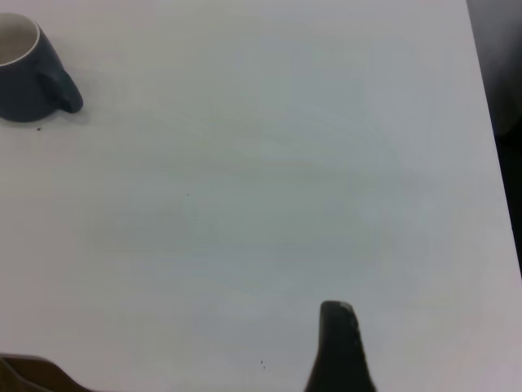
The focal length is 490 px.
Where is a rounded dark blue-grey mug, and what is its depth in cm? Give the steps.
Location: (37, 87)
Edge pixels: (41, 29), (41, 118)
Size in the image = 118 - 29 = 89 px
True size ~ 9.4 cm
Depth = focal length * true size / size in the image = 490 * 9.4 / 89 = 51.8 cm
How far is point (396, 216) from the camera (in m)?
0.515
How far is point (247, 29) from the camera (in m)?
0.629
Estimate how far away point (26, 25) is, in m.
0.522
